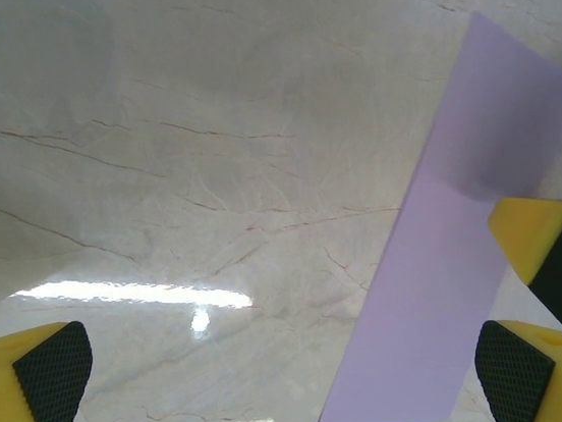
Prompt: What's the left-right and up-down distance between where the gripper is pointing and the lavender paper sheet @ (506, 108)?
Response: 0.106 m to the right and 0.026 m up

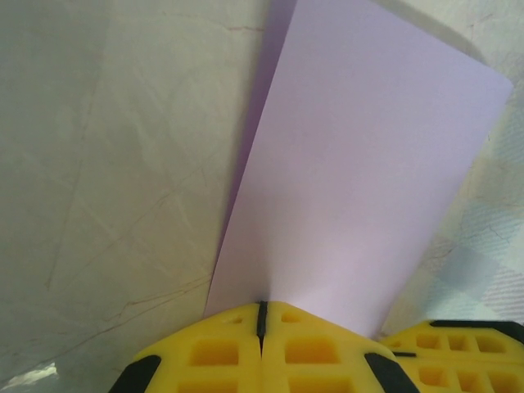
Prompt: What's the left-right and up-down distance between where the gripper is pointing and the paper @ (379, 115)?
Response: 0.031 m to the right and 0.055 m up

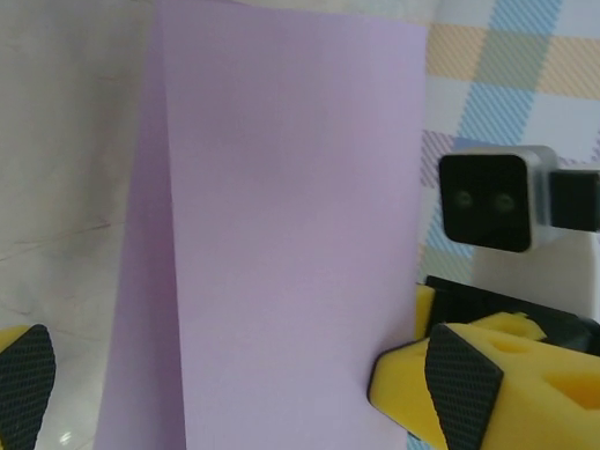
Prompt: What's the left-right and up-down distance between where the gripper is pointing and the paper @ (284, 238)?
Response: 0.013 m to the right and 0.005 m up

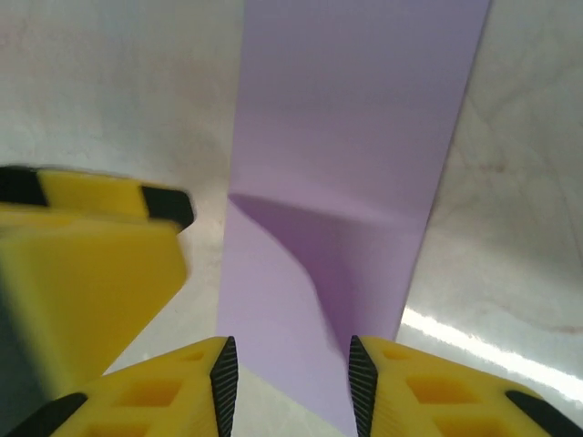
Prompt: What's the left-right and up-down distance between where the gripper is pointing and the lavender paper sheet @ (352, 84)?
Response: 0.023 m to the right and 0.059 m up

